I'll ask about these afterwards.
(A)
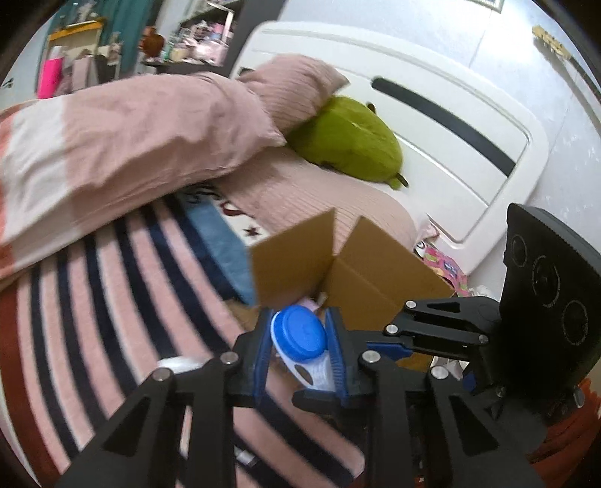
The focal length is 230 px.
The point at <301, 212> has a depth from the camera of 17in.
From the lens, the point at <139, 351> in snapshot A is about 9in away.
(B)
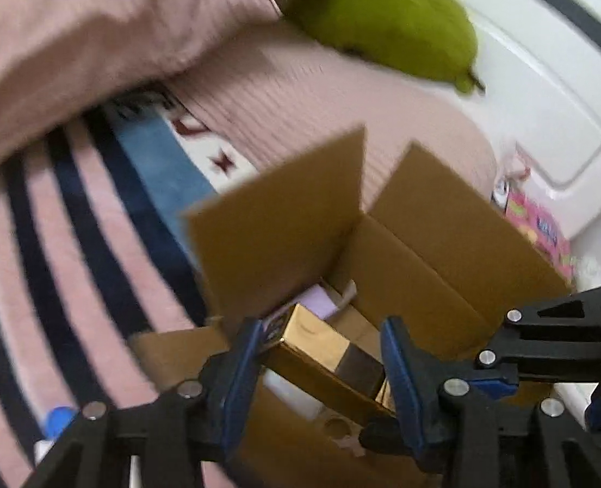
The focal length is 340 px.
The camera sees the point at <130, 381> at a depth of 9in.
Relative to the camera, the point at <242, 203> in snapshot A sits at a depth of 19in.
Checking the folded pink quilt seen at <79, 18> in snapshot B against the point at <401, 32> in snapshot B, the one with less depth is the folded pink quilt seen at <79, 18> in snapshot B.
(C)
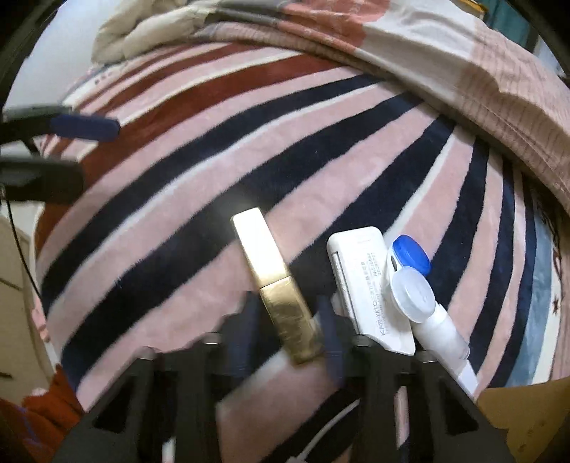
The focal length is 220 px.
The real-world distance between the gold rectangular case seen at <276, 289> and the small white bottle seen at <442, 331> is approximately 4in.
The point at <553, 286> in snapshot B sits 7in from the camera.
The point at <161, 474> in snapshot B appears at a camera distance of 2in.
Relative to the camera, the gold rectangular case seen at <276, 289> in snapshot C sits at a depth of 4in.
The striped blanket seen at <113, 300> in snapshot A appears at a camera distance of 10in.
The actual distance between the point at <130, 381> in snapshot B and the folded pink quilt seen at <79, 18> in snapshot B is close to 14in.
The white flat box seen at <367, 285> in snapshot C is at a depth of 4in.
